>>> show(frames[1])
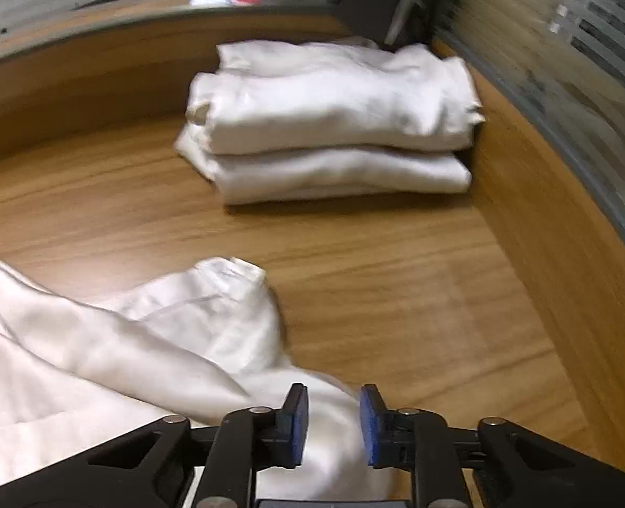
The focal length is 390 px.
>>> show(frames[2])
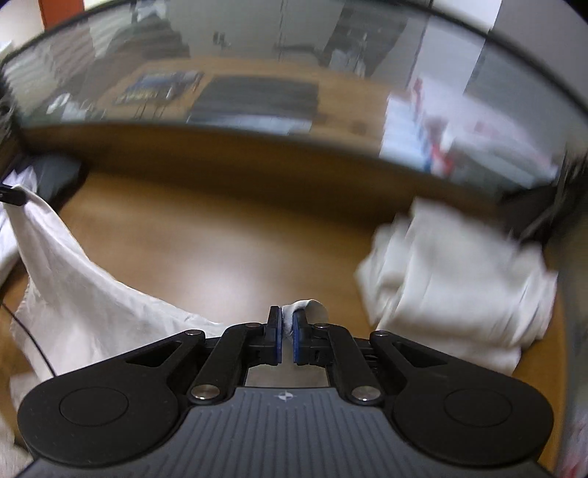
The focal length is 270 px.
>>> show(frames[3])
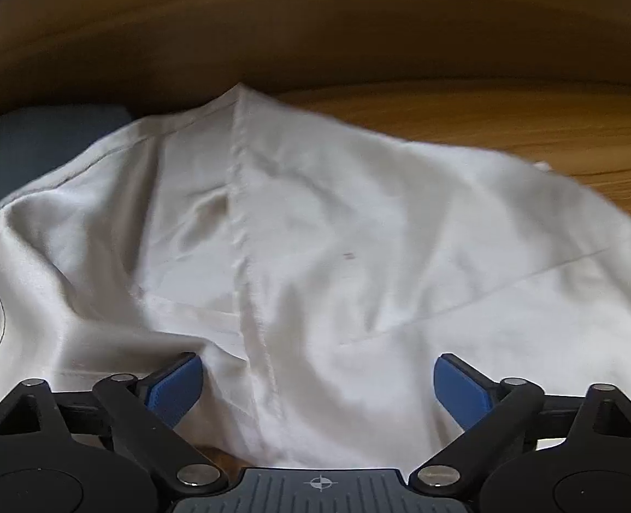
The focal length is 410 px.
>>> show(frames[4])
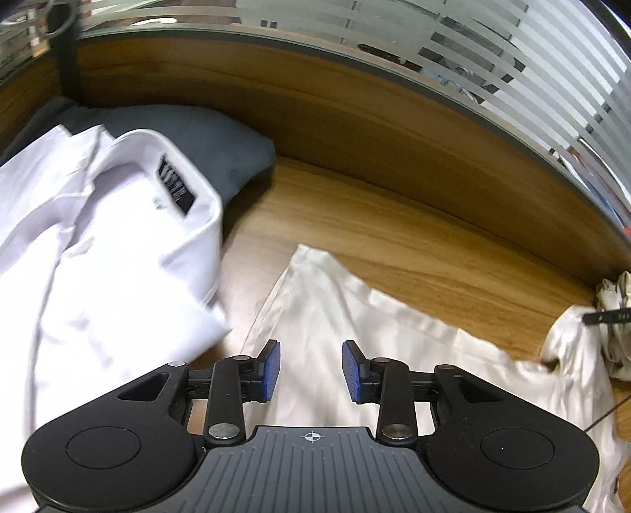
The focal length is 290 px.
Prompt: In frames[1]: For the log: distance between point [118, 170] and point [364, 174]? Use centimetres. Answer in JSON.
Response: {"value_cm": 26.2}

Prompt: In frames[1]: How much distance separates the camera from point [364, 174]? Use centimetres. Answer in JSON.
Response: {"value_cm": 38.4}

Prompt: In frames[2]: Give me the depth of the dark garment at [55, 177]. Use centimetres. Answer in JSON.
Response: {"value_cm": 47.1}

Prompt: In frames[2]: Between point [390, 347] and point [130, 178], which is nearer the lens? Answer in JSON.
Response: {"value": "point [390, 347]"}

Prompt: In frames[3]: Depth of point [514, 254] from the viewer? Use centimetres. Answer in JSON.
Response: {"value_cm": 20.5}

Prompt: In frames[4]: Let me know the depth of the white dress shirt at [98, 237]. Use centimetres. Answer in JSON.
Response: {"value_cm": 14.2}

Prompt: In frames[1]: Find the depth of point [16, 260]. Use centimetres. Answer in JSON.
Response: {"value_cm": 31.3}

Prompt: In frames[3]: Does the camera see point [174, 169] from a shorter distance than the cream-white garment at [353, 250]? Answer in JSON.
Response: {"value": false}

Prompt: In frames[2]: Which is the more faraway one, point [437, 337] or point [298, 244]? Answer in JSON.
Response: {"value": "point [298, 244]"}

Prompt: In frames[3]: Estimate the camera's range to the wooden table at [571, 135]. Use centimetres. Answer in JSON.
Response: {"value_cm": 26.8}

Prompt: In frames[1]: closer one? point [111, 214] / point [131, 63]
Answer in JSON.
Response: {"value": "point [111, 214]"}

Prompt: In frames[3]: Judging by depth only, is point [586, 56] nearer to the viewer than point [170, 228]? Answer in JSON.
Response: {"value": false}

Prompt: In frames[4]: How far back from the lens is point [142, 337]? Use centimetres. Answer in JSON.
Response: {"value_cm": 12.7}

